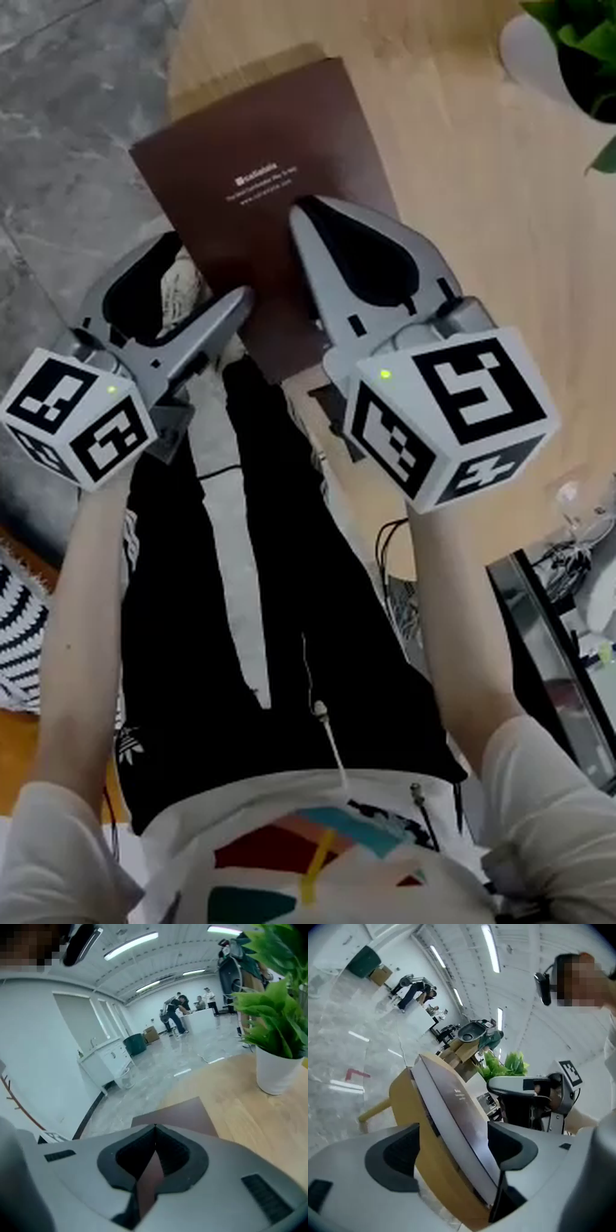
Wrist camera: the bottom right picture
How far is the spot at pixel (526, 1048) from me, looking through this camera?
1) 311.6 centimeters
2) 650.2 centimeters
1) 311.6 centimeters

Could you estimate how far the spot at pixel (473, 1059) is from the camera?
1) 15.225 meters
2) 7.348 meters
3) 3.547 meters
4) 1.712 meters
4) 1.712 meters

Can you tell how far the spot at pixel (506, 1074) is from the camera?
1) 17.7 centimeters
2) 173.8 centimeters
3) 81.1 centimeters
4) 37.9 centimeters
4) 37.9 centimeters

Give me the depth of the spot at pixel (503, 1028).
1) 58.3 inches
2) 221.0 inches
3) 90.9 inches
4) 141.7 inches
4) 141.7 inches

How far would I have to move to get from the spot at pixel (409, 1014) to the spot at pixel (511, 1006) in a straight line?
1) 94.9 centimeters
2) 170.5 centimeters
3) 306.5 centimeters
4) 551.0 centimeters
3) 306.5 centimeters

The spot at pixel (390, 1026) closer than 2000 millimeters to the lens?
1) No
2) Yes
2) Yes

